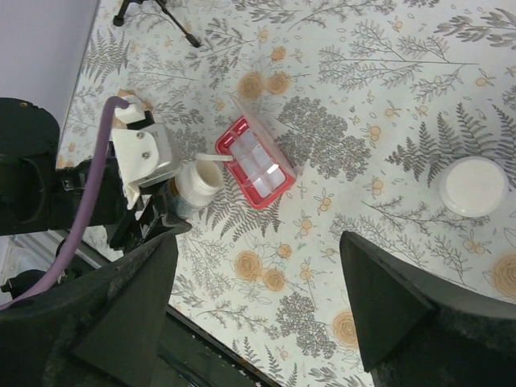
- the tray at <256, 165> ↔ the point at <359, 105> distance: 14.5 cm
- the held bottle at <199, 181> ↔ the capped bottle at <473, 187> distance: 24.9 cm
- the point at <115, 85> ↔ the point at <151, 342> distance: 58.5 cm
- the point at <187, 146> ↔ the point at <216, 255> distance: 16.6 cm
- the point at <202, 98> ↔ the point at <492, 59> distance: 35.4 cm
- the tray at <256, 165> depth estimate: 45.3 cm
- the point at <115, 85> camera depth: 60.6 cm
